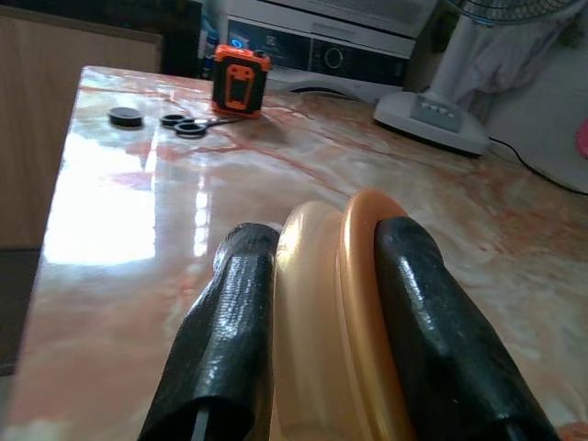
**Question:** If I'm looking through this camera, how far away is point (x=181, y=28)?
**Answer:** 36.1 inches.

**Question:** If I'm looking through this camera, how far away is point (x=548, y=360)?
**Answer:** 11.3 inches.

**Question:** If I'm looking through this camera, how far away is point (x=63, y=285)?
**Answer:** 9.3 inches.

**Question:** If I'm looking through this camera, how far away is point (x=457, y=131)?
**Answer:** 27.4 inches.

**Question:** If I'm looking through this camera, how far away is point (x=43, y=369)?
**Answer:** 7.5 inches.

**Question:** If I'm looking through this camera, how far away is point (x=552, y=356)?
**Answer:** 11.5 inches.

